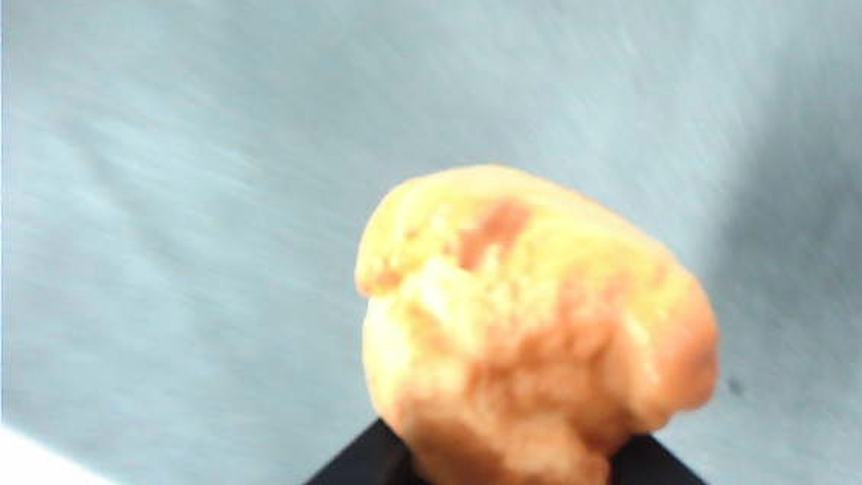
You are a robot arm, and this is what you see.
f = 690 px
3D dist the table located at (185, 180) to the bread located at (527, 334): 11.5 inches.
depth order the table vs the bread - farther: The table.
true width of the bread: 1.8 inches.
